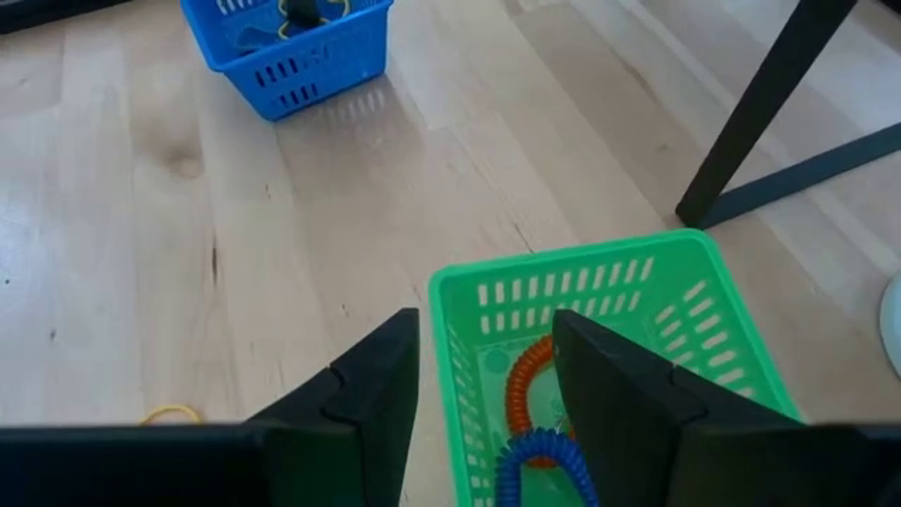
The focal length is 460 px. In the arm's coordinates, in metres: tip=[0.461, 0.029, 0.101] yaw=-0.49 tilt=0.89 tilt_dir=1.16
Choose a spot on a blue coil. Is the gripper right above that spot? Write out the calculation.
Blue coil: at (539, 442)
Going straight down, the gripper lands at: (496, 415)
Error right in the image ≈ 0.016 m
Error up in the image ≈ -0.015 m
Image right, in the arm's axes = (cos(yaw), sin(yaw)) = (cos(-0.49), sin(-0.49)) = (0.882, -0.471)
Image up, in the arm's axes = (-sin(yaw), cos(yaw)) = (0.471, 0.882)
Move = error right * image right + error up * image up = 0.016 * (0.882, -0.471) + (-0.015) * (0.471, 0.882) = (0.007, -0.021) m
Target = tip + move = (0.461, 0.029) + (0.007, -0.021) = (0.468, 0.008) m
Distance to move = sqrt(0.007^2 + (-0.021)^2) = 0.022 m
Lined up (within 0.02 m)? 0.022 >= 0.02, so no
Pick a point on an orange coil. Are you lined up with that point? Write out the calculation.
Orange coil: at (532, 361)
Going straight down, the gripper lands at: (496, 415)
Error right in the image ≈ 0.018 m
Error up in the image ≈ 0.021 m
Image right, in the arm's axes = (cos(yaw), sin(yaw)) = (cos(-0.49), sin(-0.49)) = (0.882, -0.471)
Image up, in the arm's axes = (-sin(yaw), cos(yaw)) = (0.471, 0.882)
Move = error right * image right + error up * image up = 0.018 * (0.882, -0.471) + 0.021 * (0.471, 0.882) = (0.026, 0.010) m
Target = tip + move = (0.461, 0.029) + (0.026, 0.010) = (0.487, 0.039) m
Distance to move = sqrt(0.026^2 + 0.010^2) = 0.028 m
Lined up (within 0.02 m)? 0.028 >= 0.02, so no
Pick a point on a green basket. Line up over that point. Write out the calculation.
Green basket: at (649, 283)
Going straight down, the gripper lands at: (496, 415)
Error right in the image ≈ 0.069 m
Error up in the image ≈ 0.048 m
Image right, in the arm's axes = (cos(yaw), sin(yaw)) = (cos(-0.49), sin(-0.49)) = (0.882, -0.471)
Image up, in the arm's axes = (-sin(yaw), cos(yaw)) = (0.471, 0.882)
Move = error right * image right + error up * image up = 0.069 * (0.882, -0.471) + 0.048 * (0.471, 0.882) = (0.083, 0.010) m
Target = tip + move = (0.461, 0.029) + (0.083, 0.010) = (0.544, 0.039) m
Distance to move = sqrt(0.083^2 + 0.010^2) = 0.084 m
Lined up to begin with (within 0.02 m)? 0.084 >= 0.02, so no
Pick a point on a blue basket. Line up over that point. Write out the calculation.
Blue basket: at (286, 75)
Going straight down, the gripper lands at: (496, 415)
Error right in the image ≈ -0.116 m
Error up in the image ≈ 0.192 m
Image right, in the arm's axes = (cos(yaw), sin(yaw)) = (cos(-0.49), sin(-0.49)) = (0.882, -0.471)
Image up, in the arm's axes = (-sin(yaw), cos(yaw)) = (0.471, 0.882)
Move = error right * image right + error up * image up = -0.116 * (0.882, -0.471) + 0.192 * (0.471, 0.882) = (-0.012, 0.224) m
Target = tip + move = (0.461, 0.029) + (-0.012, 0.224) = (0.449, 0.253) m
Distance to move = sqrt((-0.012)^2 + 0.224^2) = 0.224 m
Lined up to begin with (within 0.02 m)? 0.224 >= 0.02, so no
